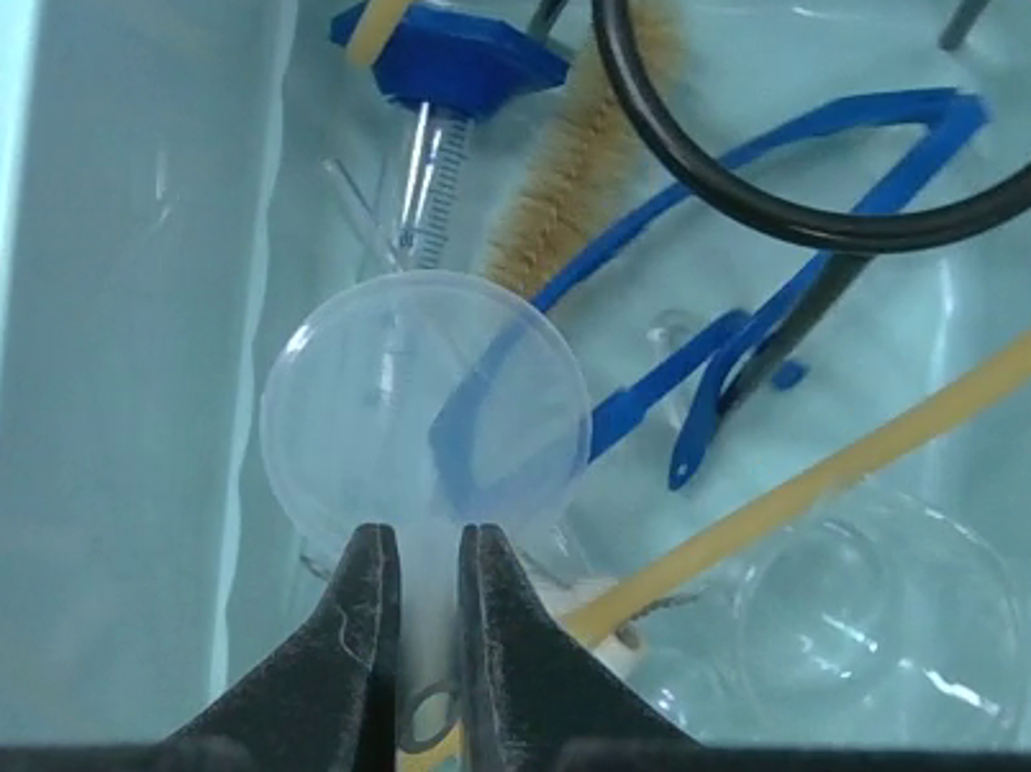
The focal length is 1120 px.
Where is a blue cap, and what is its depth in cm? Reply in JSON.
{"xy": [457, 65], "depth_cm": 25.3}
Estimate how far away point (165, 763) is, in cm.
3.4
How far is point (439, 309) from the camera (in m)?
0.176
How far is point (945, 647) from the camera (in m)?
0.270
